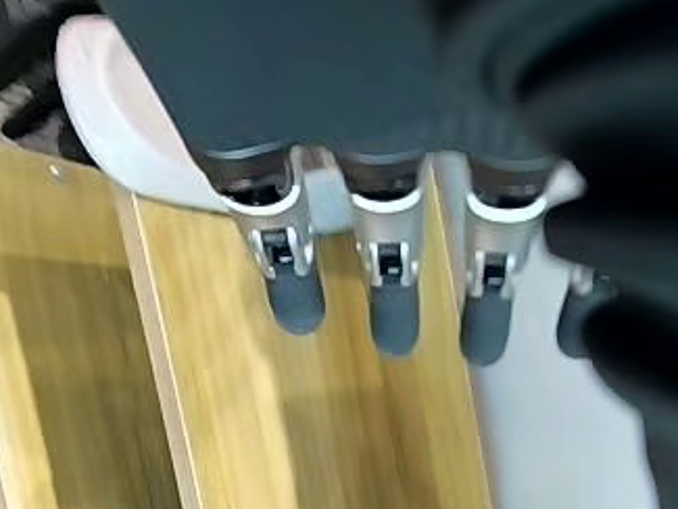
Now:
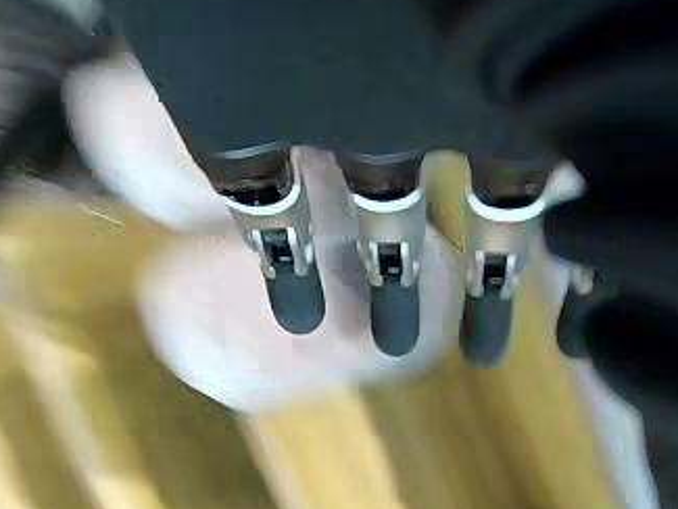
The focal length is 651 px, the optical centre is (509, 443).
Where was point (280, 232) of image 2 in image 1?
on the gripper
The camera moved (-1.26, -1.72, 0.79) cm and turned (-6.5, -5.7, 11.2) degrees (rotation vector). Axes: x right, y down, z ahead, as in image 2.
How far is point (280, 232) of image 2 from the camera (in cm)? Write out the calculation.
Match in image 1: it moves with the camera, so can't triangulate
Depth ~ 17.2 cm
